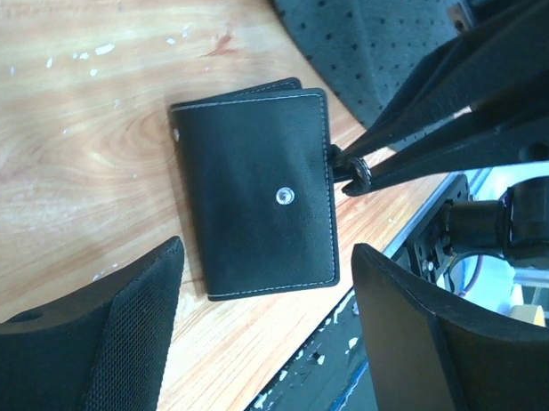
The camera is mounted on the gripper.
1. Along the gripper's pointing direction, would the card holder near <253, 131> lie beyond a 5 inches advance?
No.
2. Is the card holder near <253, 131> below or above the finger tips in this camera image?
Above.
